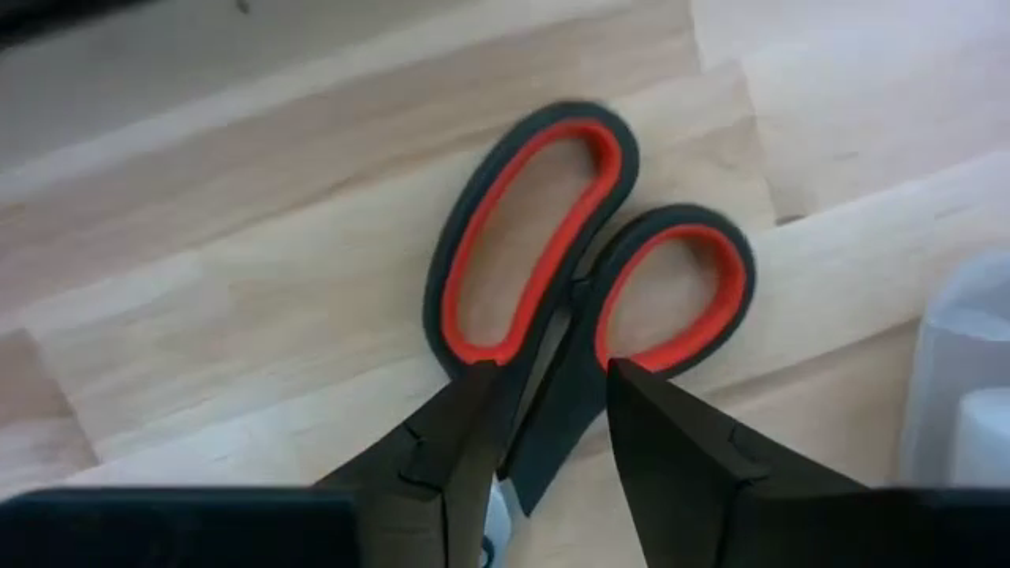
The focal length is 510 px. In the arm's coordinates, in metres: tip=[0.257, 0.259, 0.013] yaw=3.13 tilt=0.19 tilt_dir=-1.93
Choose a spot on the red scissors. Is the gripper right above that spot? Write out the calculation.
Red scissors: at (576, 251)
Where the gripper would land: (544, 351)
Error right in the image ≈ 0.008 m
Error up in the image ≈ 0.026 m
Image right, in the arm's axes = (cos(yaw), sin(yaw)) = (cos(3.13), sin(3.13)) = (-1.000, 0.012)
Image up, in the arm's axes = (-sin(yaw), cos(yaw)) = (-0.012, -1.000)
Move = error right × image right + error up × image up = 0.008 × (-1.000, 0.012) + 0.026 × (-0.012, -1.000) = (-0.008, -0.026) m
Target = tip + move = (0.257, 0.259) + (-0.008, -0.026) = (0.249, 0.233) m
Distance to move = √((-0.008)² + (-0.026)²) = 0.027 m
Lined up (within 0.02 m)? 0.027 ≥ 0.02, so no
